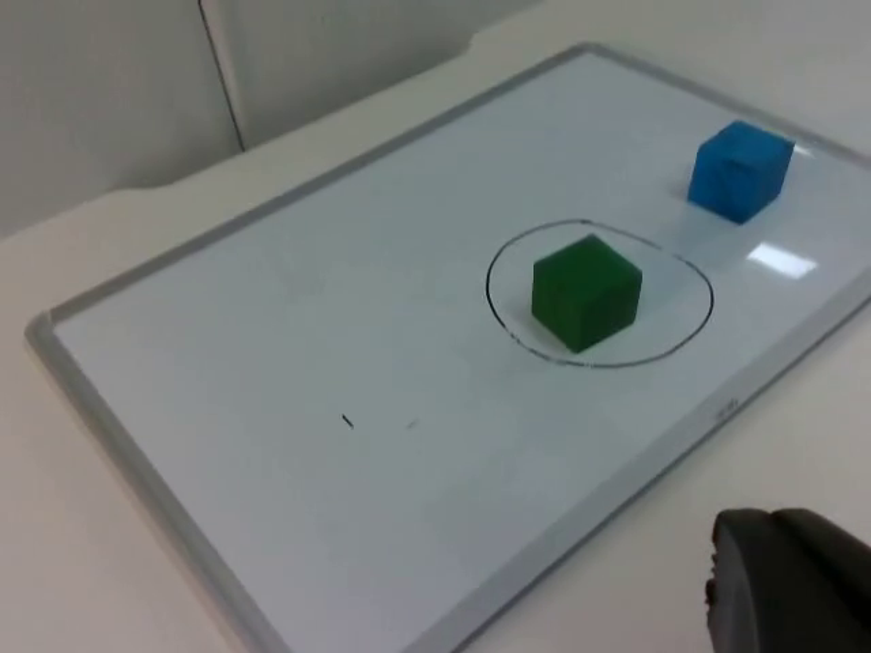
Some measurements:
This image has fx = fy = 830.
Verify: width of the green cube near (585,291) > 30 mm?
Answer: yes
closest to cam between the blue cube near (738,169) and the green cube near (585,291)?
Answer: the green cube
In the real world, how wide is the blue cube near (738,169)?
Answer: 70 mm
